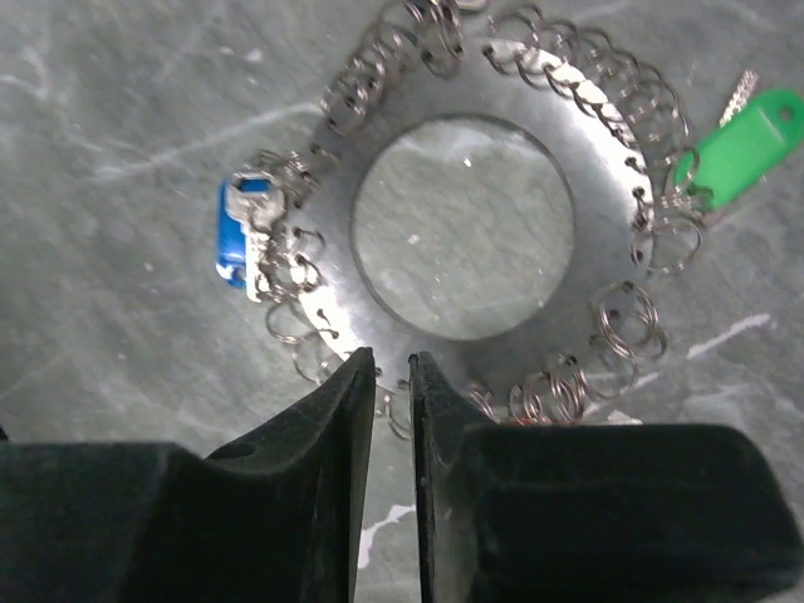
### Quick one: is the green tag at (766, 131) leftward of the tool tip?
No

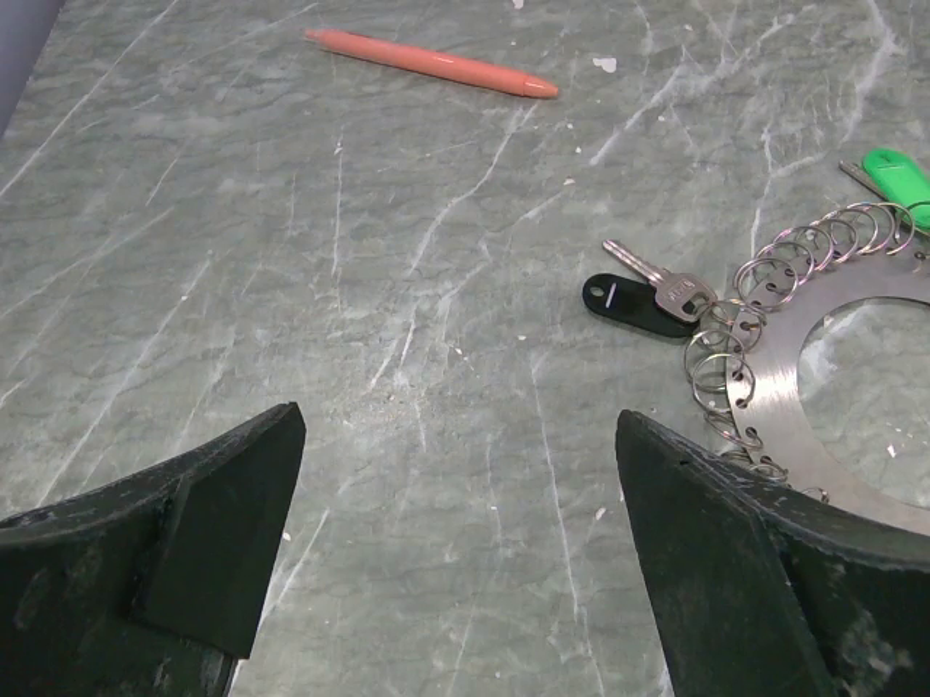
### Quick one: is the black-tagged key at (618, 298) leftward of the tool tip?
No

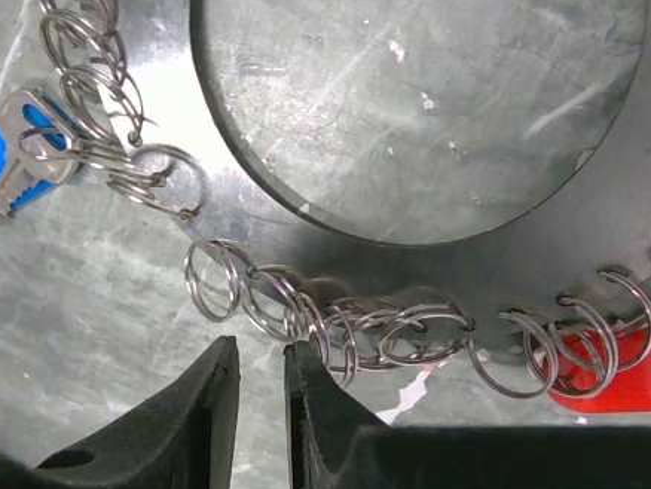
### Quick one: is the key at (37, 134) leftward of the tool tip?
Yes

